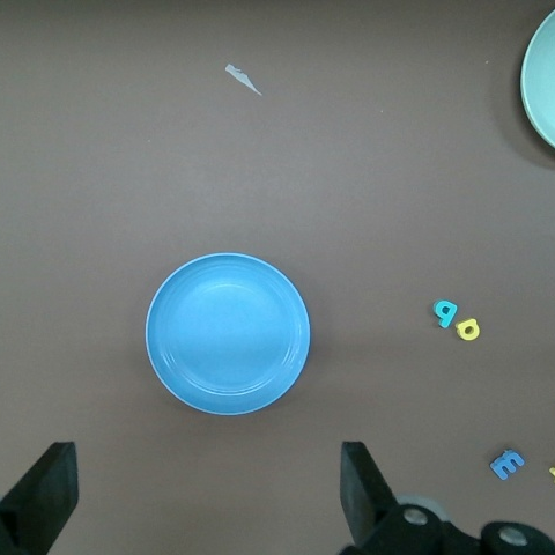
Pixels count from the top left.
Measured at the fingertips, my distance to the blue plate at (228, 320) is 393 mm.
